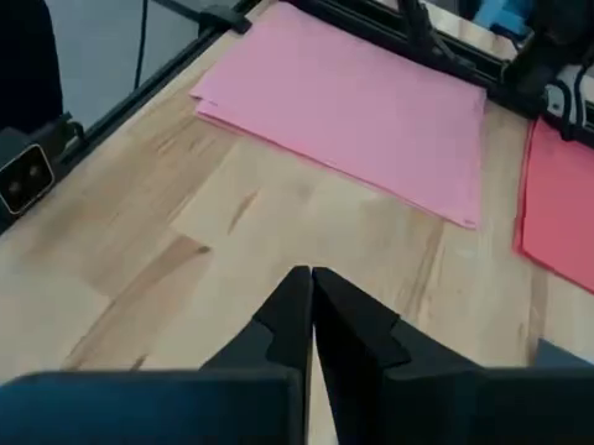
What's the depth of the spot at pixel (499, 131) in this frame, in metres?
about 0.510 metres

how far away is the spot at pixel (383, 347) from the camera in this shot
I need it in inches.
about 2.5 inches

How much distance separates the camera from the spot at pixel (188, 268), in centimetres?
about 30.1 centimetres

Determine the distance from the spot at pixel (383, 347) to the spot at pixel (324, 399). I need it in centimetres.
about 23.4 centimetres

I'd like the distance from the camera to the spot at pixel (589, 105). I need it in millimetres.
about 577 millimetres

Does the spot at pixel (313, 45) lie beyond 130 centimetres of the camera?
no

